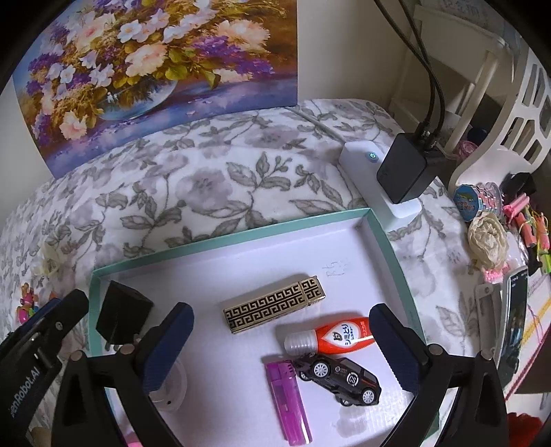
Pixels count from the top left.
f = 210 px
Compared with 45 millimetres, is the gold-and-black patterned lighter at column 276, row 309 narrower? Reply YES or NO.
YES

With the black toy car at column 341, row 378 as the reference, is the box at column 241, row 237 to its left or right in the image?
Left

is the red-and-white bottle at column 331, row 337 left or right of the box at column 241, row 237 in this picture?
Right

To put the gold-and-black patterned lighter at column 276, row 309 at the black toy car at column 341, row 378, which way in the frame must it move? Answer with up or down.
Down

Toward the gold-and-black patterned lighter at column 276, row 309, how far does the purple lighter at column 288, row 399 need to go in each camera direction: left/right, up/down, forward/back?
9 millimetres left / 69 millimetres up / 28 millimetres forward

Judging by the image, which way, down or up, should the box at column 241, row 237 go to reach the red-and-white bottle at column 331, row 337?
Down

